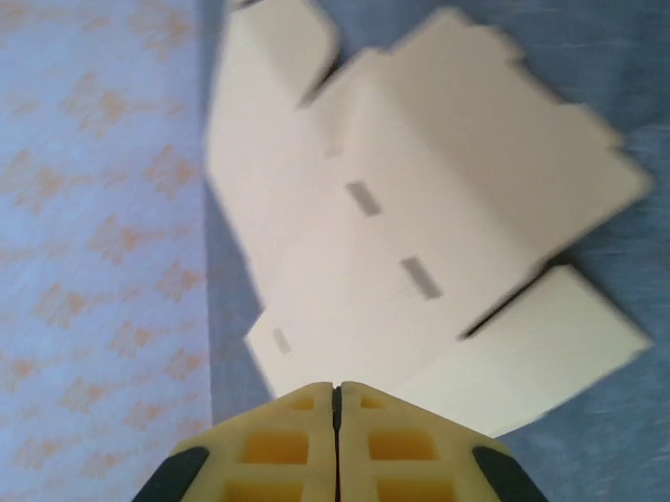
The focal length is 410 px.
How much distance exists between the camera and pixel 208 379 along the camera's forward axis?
0.618 metres

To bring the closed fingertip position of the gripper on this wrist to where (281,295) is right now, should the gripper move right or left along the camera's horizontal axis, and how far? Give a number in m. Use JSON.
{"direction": "left", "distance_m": 0.038}

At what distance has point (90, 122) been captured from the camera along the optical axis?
38.0 cm

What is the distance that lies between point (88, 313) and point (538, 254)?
0.496m

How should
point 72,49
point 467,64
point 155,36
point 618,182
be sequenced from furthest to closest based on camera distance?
1. point 155,36
2. point 72,49
3. point 467,64
4. point 618,182

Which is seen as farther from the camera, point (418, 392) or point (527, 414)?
point (418, 392)

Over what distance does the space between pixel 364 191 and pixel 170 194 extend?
0.342 m

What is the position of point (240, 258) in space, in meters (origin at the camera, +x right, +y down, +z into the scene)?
(-0.099, 0.011, 0.409)

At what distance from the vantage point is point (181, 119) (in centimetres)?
42.5

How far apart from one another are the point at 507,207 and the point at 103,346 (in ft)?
1.705

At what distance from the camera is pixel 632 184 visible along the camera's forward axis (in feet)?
0.384

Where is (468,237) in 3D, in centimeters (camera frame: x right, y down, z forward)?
(4.3, -0.3, 13.5)

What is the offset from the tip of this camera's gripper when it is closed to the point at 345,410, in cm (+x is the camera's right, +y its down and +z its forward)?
(0.1, -0.5, -1.8)

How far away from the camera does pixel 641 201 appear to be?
0.398 ft

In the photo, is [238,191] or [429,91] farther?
[238,191]

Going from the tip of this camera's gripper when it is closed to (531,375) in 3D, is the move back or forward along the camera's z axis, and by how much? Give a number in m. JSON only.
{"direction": "forward", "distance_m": 0.038}

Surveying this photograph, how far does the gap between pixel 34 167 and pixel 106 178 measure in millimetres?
59

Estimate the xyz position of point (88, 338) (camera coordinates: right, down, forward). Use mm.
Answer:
(-296, 107, 479)

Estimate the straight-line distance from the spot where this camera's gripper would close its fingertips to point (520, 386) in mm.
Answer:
73

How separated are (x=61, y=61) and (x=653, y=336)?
1.457 ft

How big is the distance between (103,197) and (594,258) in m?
0.436

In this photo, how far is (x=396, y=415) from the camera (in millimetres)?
73

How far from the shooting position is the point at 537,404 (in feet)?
0.430

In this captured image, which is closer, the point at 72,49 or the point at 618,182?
the point at 618,182

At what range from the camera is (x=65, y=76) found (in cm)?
35.4

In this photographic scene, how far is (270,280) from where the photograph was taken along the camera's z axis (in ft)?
0.918

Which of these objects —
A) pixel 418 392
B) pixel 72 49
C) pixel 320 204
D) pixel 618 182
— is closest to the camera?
pixel 618 182
